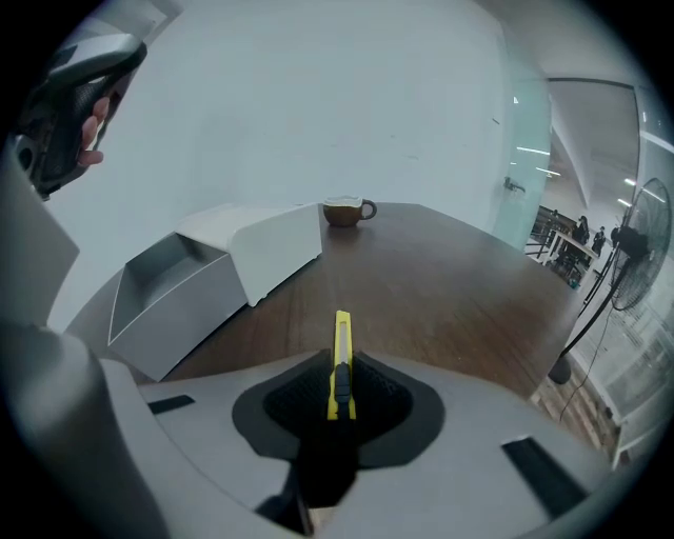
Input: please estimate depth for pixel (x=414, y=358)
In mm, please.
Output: 127
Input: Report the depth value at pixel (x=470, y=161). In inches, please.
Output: 28.2
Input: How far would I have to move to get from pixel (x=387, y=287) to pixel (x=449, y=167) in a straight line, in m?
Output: 0.999
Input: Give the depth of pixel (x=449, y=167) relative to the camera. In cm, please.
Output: 73.2
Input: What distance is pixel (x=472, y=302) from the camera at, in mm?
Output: 180
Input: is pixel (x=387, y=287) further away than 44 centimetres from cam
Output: no
